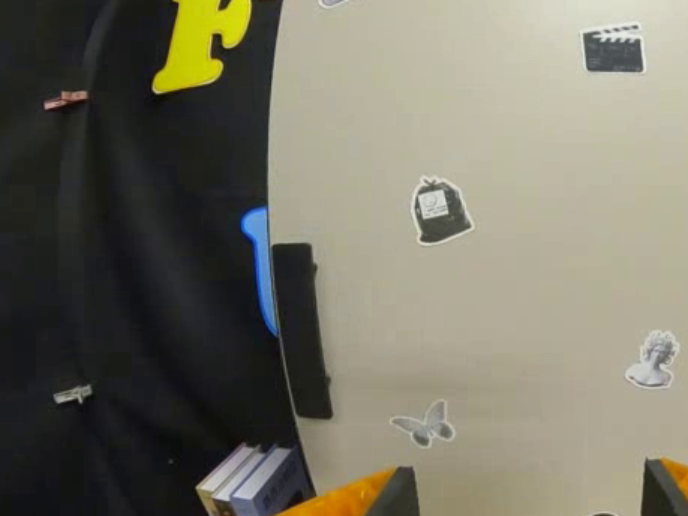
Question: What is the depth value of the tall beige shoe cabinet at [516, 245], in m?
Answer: Relative to the camera, the tall beige shoe cabinet at [516, 245] sits at a depth of 0.327 m.

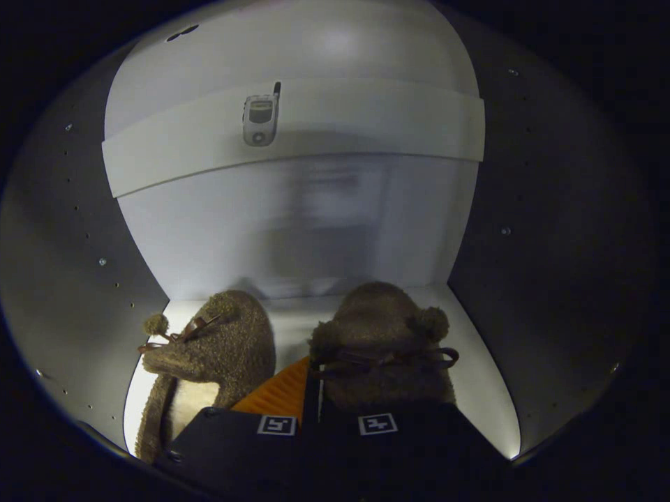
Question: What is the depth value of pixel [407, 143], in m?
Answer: Relative to the camera, pixel [407, 143] sits at a depth of 0.147 m.

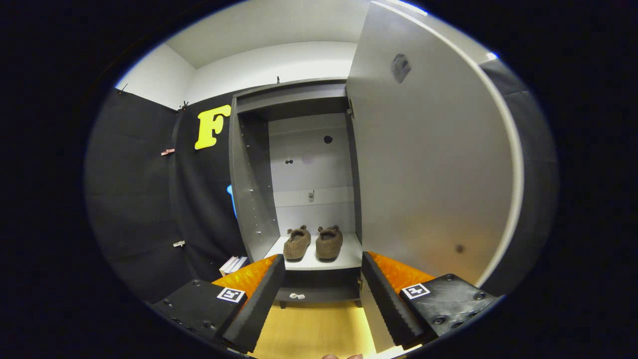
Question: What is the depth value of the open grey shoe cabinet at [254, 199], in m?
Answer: Relative to the camera, the open grey shoe cabinet at [254, 199] sits at a depth of 0.507 m.

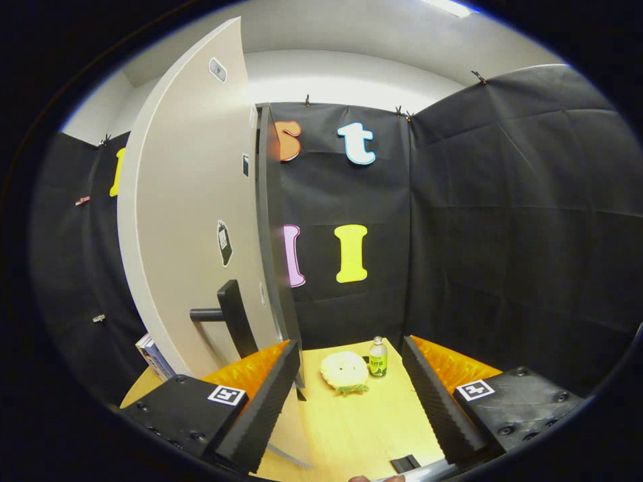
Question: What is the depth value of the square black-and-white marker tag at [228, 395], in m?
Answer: Relative to the camera, the square black-and-white marker tag at [228, 395] sits at a depth of 0.064 m.

